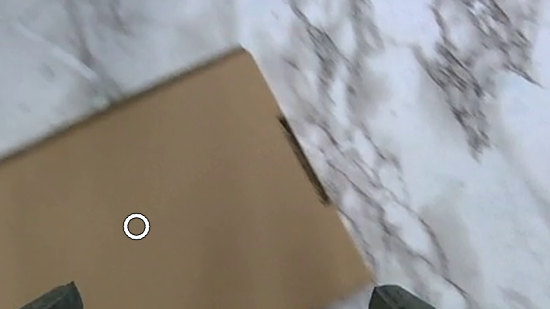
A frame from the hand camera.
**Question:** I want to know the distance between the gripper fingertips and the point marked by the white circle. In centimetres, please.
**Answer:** About 12.1 cm straight-line.

